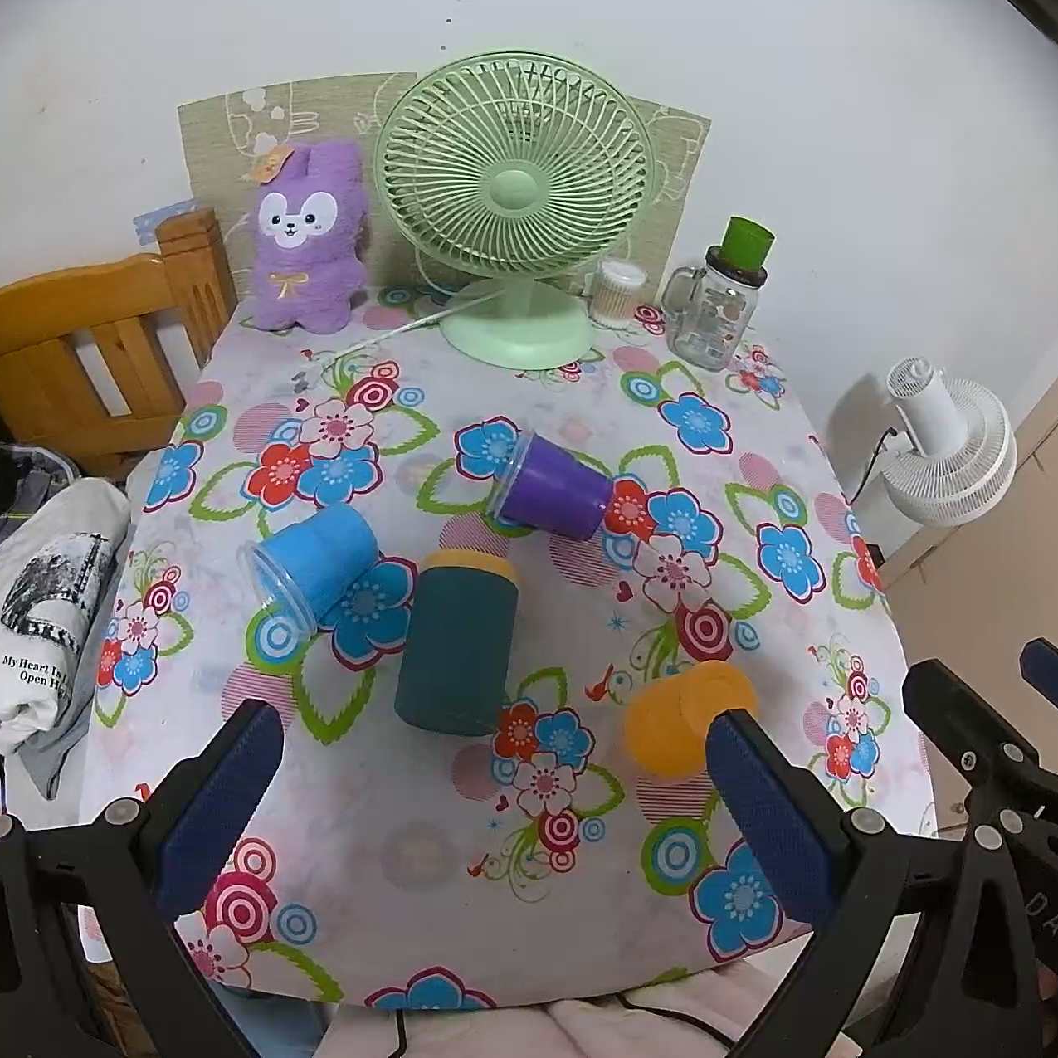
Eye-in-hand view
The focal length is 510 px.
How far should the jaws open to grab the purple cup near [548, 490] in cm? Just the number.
8.0
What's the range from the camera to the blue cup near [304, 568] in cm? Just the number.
30.6
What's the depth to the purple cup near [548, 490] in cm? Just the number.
36.2
